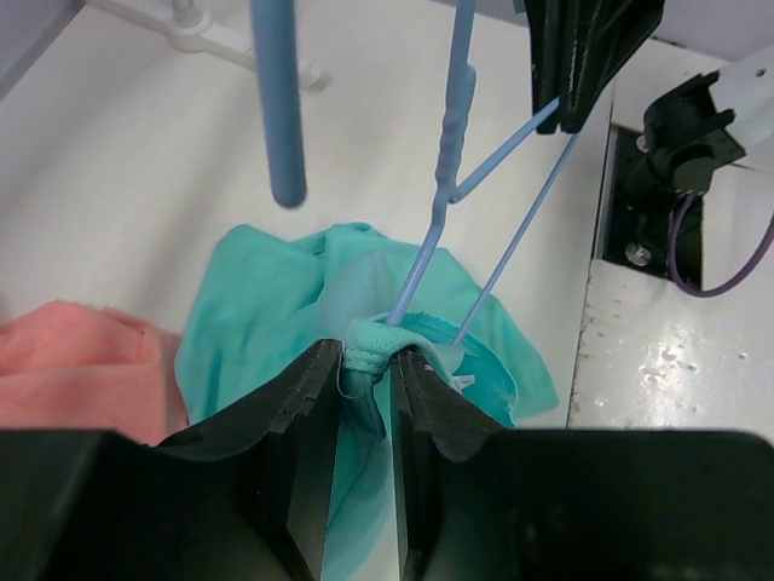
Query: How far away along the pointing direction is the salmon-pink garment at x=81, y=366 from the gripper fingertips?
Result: 130mm
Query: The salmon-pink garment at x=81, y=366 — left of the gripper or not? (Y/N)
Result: Y
